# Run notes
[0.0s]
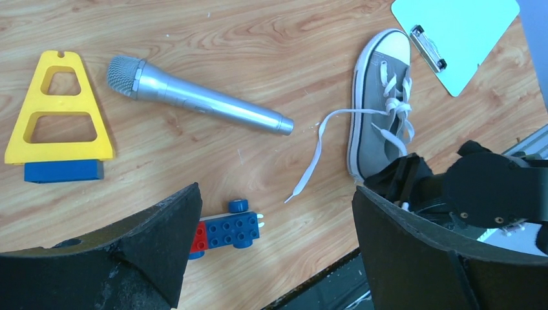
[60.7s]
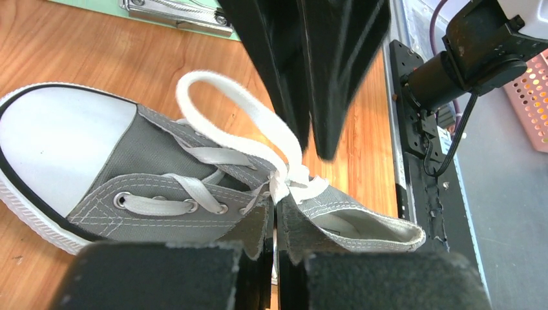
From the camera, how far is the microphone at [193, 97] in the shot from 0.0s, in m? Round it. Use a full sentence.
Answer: From the lens, the microphone at [193, 97] in the shot from 0.0s is about 0.34m away.
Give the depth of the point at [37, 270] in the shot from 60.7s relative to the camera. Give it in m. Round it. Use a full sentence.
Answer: The camera is separated from the point at [37, 270] in the shot from 60.7s by 0.14m.
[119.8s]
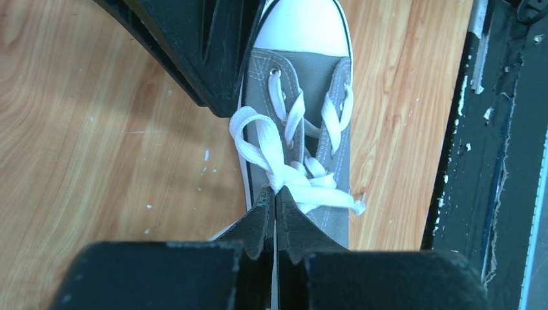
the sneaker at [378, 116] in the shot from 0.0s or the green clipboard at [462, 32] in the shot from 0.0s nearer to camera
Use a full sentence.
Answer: Looking at the sneaker at [378, 116] in the shot from 0.0s and the green clipboard at [462, 32] in the shot from 0.0s, what sits nearer the lens is the sneaker.
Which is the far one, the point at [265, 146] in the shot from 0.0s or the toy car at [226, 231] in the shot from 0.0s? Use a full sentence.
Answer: Checking the point at [265, 146] in the shot from 0.0s against the toy car at [226, 231] in the shot from 0.0s, the farther from the camera turns out to be the point at [265, 146] in the shot from 0.0s.
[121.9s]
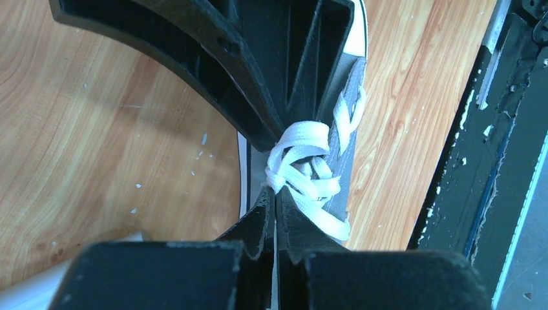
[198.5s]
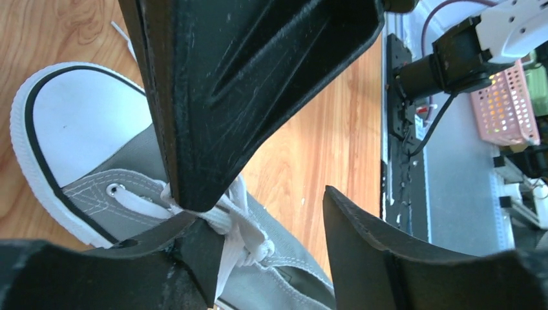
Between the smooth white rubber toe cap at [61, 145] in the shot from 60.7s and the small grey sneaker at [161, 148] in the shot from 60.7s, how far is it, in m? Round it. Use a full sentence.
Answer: The smooth white rubber toe cap at [61, 145] in the shot from 60.7s lies at a distance from the small grey sneaker at [161, 148] in the shot from 60.7s of about 0.04m.
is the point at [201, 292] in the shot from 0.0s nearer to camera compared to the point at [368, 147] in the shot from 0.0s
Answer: yes
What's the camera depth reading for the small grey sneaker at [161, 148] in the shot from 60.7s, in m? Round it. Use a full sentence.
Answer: The depth of the small grey sneaker at [161, 148] in the shot from 60.7s is 0.15m.
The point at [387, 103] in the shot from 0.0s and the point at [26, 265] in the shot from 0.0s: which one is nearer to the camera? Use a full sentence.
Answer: Out of the point at [387, 103] in the shot from 0.0s and the point at [26, 265] in the shot from 0.0s, closest to the camera is the point at [26, 265] in the shot from 0.0s.
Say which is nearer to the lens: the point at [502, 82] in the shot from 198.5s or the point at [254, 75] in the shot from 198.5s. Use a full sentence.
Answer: Comparing the point at [502, 82] in the shot from 198.5s with the point at [254, 75] in the shot from 198.5s, the nearer to the camera is the point at [254, 75] in the shot from 198.5s.
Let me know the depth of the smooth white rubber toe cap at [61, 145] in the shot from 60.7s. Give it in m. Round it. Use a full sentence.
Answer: Relative to the camera, the smooth white rubber toe cap at [61, 145] in the shot from 60.7s sits at a depth of 0.13m.
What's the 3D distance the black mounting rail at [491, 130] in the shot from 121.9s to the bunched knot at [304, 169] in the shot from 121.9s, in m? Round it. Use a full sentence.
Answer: The direct distance between the black mounting rail at [491, 130] in the shot from 121.9s and the bunched knot at [304, 169] in the shot from 121.9s works out to 0.25m.
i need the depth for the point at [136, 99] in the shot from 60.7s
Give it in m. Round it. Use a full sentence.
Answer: The z-distance from the camera to the point at [136, 99] in the shot from 60.7s is 0.20m.
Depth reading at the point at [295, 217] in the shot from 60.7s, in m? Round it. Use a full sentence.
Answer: From where the picture was taken, the point at [295, 217] in the shot from 60.7s is about 0.10m away.
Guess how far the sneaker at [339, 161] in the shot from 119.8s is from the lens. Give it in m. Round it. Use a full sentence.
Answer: The camera is separated from the sneaker at [339, 161] in the shot from 119.8s by 0.18m.
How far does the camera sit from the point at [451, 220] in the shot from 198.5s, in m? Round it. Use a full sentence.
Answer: In camera coordinates, the point at [451, 220] in the shot from 198.5s has a depth of 0.50m.
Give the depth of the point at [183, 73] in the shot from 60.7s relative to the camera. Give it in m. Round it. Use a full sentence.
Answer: Along the camera's viewing axis, the point at [183, 73] in the shot from 60.7s is 0.23m out.
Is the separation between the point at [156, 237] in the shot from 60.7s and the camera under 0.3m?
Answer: yes
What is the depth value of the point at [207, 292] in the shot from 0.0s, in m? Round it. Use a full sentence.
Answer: The point at [207, 292] in the shot from 0.0s is at a depth of 0.37m.
